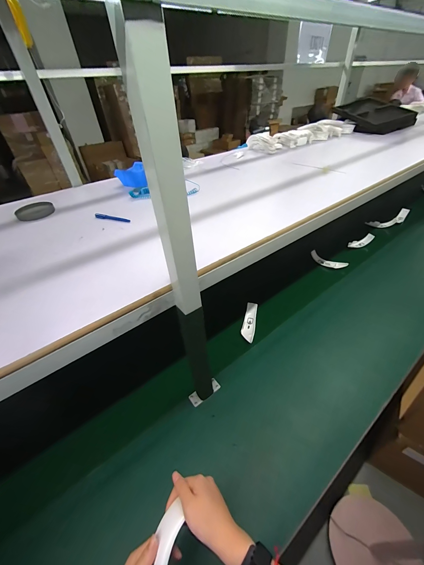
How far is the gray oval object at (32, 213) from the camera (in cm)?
81.6
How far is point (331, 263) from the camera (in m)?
1.208
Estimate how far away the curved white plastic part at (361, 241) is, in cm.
136.6
